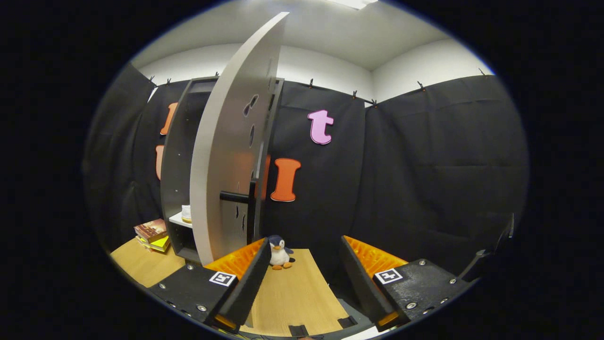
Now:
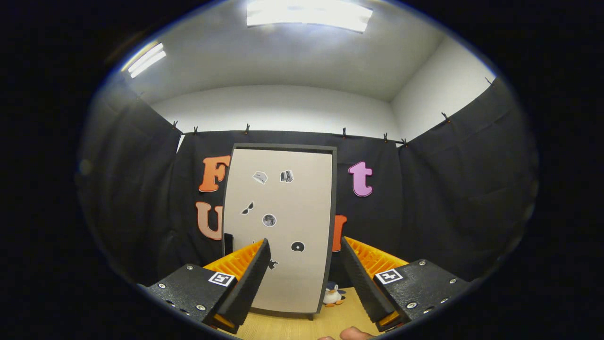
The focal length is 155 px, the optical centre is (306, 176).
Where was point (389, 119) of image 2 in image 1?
[366, 84]
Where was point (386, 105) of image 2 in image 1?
[367, 73]
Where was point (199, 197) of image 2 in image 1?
[159, 140]
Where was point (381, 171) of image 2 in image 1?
[343, 123]
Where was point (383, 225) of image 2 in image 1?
[338, 179]
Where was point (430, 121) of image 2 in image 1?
[406, 88]
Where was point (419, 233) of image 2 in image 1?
[378, 194]
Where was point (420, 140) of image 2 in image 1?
[391, 102]
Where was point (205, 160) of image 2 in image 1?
[171, 106]
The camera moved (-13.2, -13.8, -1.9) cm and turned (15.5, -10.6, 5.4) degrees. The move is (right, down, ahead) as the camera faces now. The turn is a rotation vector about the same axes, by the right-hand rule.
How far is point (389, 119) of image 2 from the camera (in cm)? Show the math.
Same point in image 1: (366, 84)
Lens distortion: too large to triangulate
Estimated depth ≈ 165.4 cm
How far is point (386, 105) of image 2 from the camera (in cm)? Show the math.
Same point in image 1: (367, 73)
Lens distortion: too large to triangulate
Estimated depth ≈ 174.1 cm
